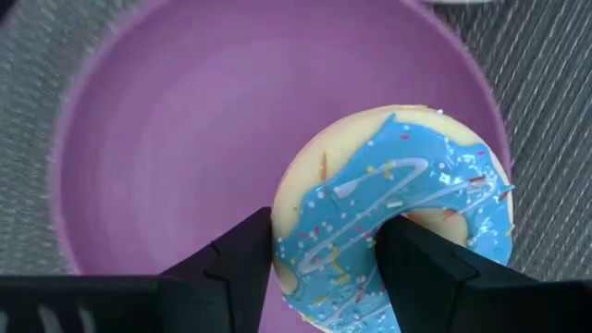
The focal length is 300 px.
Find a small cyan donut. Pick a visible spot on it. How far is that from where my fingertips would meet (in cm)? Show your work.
Where the fingertips would meet: at (326, 222), depth ≈ 11.0 cm
Small cyan donut: at (398, 161), depth ≈ 8.1 cm
Ahead = object depth - fingertip depth = 8.1 - 11.0 = -2.9 cm
Right of the fingertips ≈ 1.7 cm
Down from the fingertips ≈ -2.1 cm
Straight-line distance = √(ahead² + right² + down²) = √((-2.9)² + 1.7² + (-2.1)²) = 4.0 cm
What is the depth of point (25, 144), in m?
0.14
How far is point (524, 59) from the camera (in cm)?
14.1
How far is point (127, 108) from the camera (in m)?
0.13
